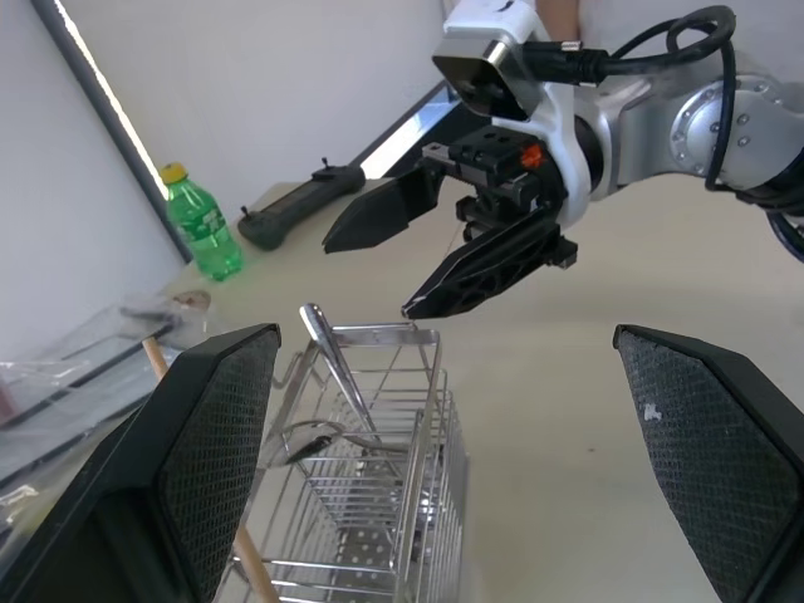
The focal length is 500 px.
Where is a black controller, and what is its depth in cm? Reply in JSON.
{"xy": [264, 226], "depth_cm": 70.3}
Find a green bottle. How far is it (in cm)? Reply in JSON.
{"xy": [194, 212], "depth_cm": 62.2}
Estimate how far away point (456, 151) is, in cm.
23.4
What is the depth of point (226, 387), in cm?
7.5
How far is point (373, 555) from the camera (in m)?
0.32
